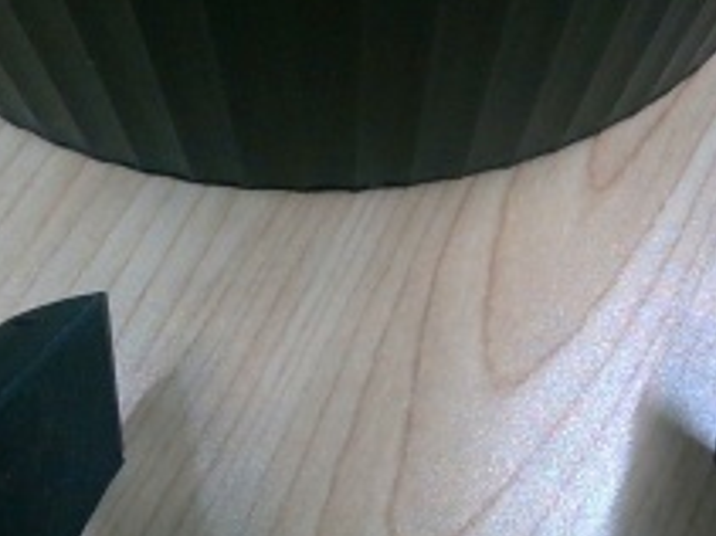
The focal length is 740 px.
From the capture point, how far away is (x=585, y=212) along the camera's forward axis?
4.83 inches

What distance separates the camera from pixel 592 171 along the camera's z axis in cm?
12.7

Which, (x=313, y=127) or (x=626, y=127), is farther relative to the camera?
(x=626, y=127)

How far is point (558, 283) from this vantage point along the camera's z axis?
0.115m

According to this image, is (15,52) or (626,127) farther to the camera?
(626,127)

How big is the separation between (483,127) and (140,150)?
0.054 metres

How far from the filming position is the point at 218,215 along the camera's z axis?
120mm

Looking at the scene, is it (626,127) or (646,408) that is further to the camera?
(626,127)

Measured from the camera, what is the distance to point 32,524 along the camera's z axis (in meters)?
0.069

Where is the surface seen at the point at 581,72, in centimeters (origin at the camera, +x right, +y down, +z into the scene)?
(3.3, -2.9, 11.2)

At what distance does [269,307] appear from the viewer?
0.112m

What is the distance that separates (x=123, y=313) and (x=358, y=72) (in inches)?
1.95

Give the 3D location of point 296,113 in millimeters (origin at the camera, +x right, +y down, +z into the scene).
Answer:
(-9, -21, 105)

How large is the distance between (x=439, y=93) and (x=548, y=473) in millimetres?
55

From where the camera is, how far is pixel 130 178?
0.404 feet

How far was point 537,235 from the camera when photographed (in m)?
0.120

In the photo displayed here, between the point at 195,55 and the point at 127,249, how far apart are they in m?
0.035

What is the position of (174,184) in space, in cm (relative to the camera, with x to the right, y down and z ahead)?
(-3.0, -1.4, 12.3)

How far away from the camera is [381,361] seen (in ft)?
0.353

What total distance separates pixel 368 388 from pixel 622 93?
6.5 centimetres

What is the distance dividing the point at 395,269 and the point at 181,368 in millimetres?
36
